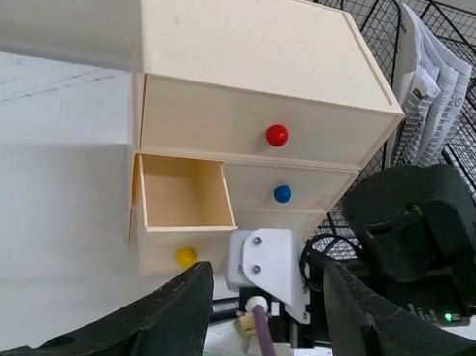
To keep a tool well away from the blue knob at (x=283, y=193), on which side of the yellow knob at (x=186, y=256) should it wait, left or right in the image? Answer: Left.
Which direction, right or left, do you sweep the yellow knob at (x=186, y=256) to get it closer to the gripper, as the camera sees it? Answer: Right.
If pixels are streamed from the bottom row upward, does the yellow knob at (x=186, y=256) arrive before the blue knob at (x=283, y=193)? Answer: Yes.
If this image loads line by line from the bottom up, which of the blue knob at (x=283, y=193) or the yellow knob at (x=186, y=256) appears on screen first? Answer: The yellow knob.
